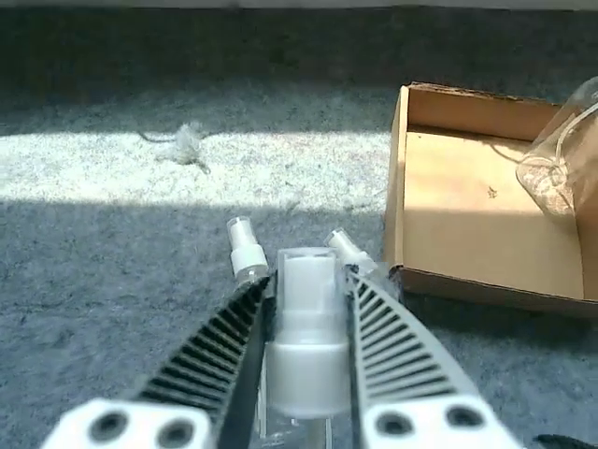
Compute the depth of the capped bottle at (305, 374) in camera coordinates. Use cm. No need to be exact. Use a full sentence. Seen from the camera, the capped bottle at (305, 374) lies at a depth of 11cm.
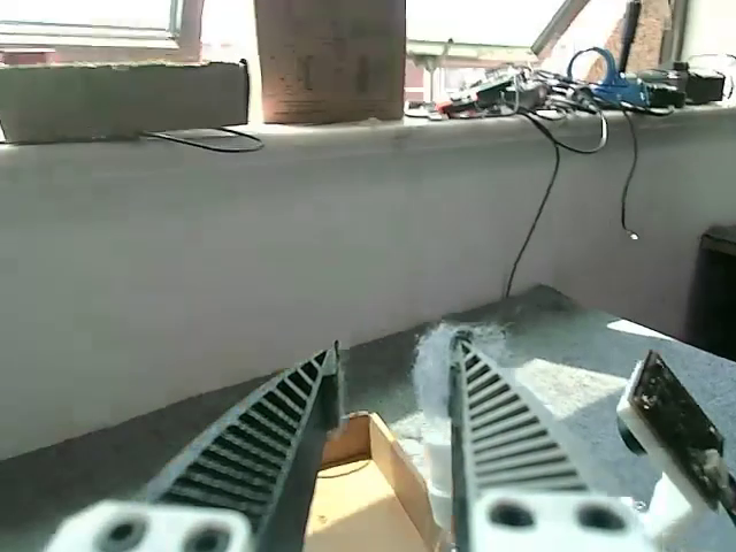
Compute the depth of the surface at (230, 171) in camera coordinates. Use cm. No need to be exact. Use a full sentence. Seen from the camera, the surface at (230, 171) lies at a depth of 49cm.
